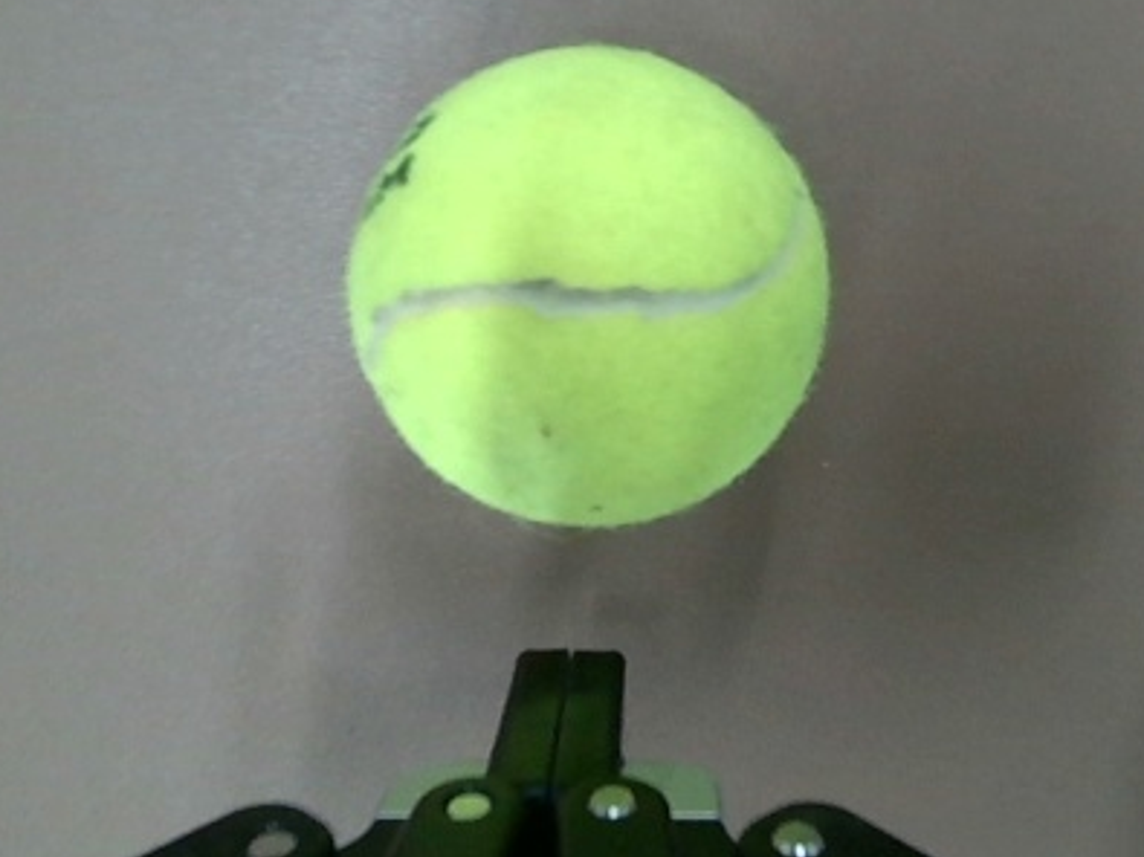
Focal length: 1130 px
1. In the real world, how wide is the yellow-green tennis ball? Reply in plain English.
Just about 5.9 centimetres.
